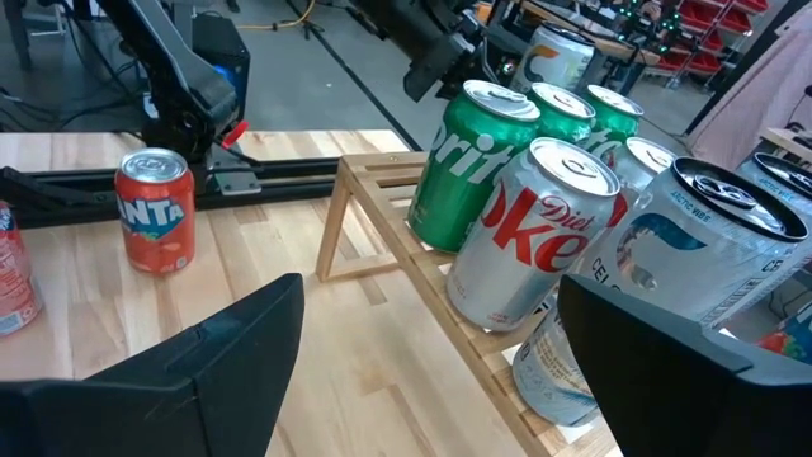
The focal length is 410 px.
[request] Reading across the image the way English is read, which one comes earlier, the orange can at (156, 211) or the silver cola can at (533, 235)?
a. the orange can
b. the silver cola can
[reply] a
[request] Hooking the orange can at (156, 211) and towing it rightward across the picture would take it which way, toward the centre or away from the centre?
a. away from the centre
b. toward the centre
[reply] b
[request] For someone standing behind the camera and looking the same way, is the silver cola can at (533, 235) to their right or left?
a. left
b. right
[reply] b
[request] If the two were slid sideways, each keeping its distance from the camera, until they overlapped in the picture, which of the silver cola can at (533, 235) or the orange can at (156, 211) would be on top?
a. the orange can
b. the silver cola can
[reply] b
